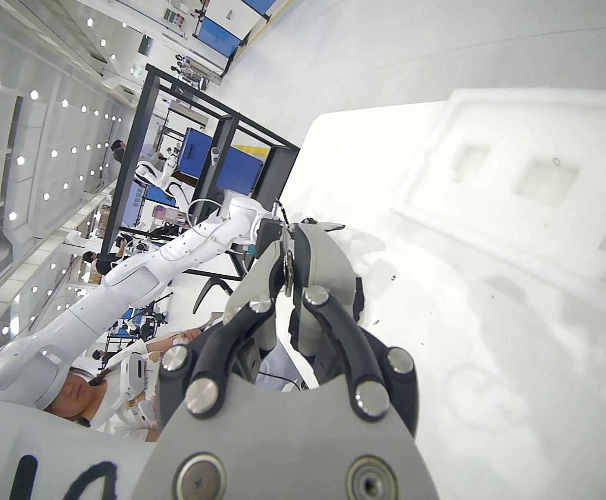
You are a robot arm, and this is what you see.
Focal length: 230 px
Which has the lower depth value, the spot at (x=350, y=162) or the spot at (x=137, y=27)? spot at (x=350, y=162)
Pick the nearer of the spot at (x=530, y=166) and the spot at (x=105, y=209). spot at (x=530, y=166)
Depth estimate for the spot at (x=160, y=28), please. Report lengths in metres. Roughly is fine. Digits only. 4.4
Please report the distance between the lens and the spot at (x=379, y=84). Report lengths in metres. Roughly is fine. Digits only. 1.4
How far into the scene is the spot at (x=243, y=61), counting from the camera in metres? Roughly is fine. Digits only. 4.7
